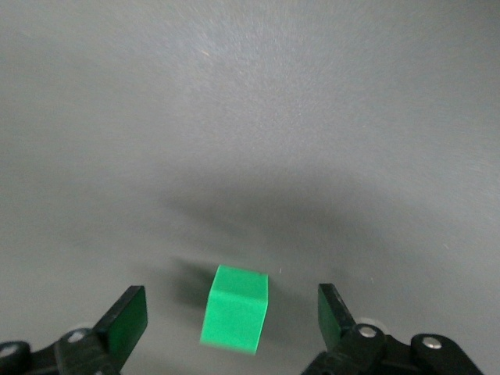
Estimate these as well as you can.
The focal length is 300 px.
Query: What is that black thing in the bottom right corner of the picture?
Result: A gripper finger
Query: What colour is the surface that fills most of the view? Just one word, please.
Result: Gray
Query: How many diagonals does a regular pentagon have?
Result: Five diagonals
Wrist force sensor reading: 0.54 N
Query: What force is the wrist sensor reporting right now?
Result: The wrist sensor is reporting a force of 0.54 N.
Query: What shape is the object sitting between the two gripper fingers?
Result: A cube-like block
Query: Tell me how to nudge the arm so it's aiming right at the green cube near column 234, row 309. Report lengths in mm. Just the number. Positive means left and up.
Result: (0, -5)
